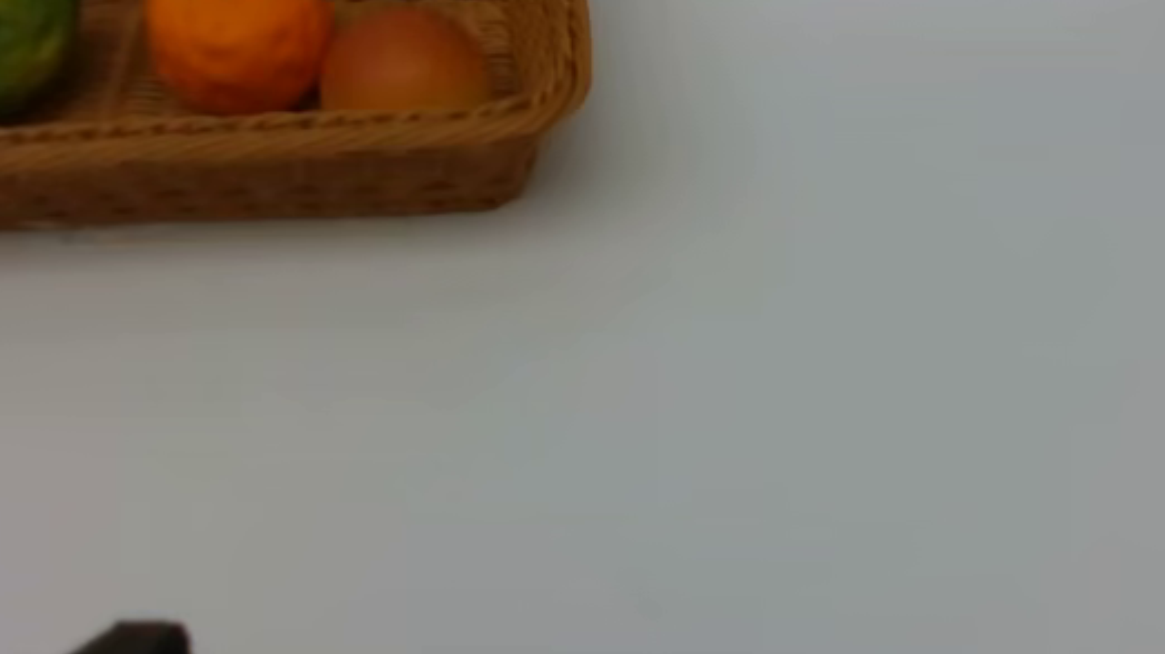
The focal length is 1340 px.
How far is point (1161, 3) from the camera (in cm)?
65.0
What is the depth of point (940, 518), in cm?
44.3
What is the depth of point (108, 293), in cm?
50.8
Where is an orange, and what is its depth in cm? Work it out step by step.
Location: (237, 16)
Endpoints: (149, 34), (331, 17)
Size in the image = √((331 - 149)² + (34 - 17)²) = 183 px
Real size ≈ 6.9 cm
Depth = focal length · real size / size in the image = 1340 · 6.9 / 183 = 50.5 cm
